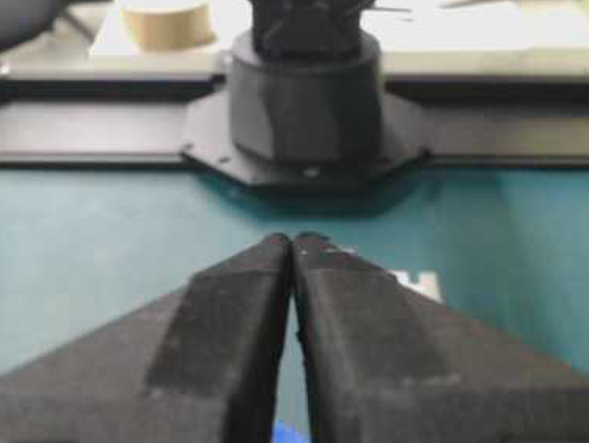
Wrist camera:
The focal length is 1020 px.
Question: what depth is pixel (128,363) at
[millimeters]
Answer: 78 mm

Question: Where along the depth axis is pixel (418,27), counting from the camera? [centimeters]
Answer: 117 cm

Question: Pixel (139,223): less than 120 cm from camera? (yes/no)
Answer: Yes

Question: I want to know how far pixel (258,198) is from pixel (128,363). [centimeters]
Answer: 68 cm

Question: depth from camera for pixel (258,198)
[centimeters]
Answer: 76 cm

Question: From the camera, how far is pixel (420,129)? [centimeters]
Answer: 81 cm

